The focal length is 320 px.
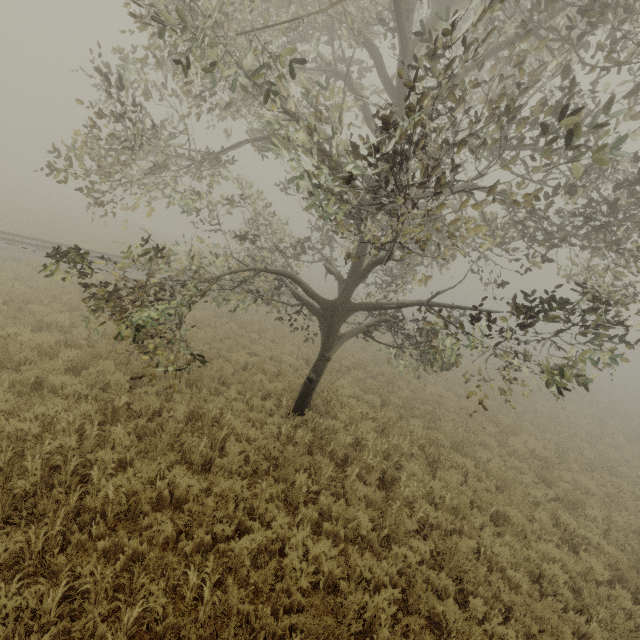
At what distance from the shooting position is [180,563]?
490 cm

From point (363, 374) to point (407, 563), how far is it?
8368 mm

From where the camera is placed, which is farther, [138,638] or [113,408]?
[113,408]

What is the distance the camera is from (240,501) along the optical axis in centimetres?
604

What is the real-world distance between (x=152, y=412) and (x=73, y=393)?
181 cm

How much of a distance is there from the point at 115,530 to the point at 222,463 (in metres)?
2.09

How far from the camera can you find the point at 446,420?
1280 cm

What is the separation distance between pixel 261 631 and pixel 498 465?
29.8ft

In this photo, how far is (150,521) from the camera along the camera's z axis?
5.15 metres

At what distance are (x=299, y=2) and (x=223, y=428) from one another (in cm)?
861

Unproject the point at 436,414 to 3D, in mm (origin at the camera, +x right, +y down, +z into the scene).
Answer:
(4781, 3878, 13133)

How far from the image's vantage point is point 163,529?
488 centimetres

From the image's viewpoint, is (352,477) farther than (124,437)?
Yes

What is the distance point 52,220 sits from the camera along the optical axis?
2559 centimetres

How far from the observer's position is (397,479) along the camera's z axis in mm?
8266

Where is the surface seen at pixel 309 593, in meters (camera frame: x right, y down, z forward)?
(-0.17, 4.35, 5.09)

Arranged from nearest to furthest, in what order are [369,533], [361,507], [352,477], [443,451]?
[369,533], [361,507], [352,477], [443,451]

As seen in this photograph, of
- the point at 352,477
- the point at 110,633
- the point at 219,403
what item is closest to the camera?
the point at 110,633

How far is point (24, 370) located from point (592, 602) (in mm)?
13141

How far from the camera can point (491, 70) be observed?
15.2 feet

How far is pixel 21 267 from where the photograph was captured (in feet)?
44.1

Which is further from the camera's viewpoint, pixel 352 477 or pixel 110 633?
pixel 352 477

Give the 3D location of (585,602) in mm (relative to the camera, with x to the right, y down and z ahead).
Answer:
(5117, 5445, 6168)
